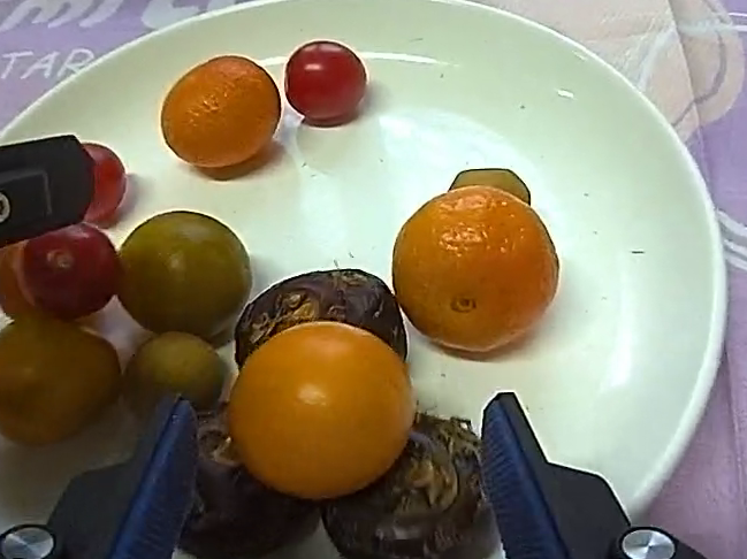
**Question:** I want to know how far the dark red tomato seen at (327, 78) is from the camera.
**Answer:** 25.7 cm

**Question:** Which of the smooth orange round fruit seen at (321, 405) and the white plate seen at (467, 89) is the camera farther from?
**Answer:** the white plate

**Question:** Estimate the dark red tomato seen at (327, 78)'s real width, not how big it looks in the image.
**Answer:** 3.0 cm

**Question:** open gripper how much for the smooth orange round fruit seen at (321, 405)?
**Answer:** 3.7 cm

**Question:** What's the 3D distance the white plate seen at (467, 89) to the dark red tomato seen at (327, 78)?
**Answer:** 5.3 cm

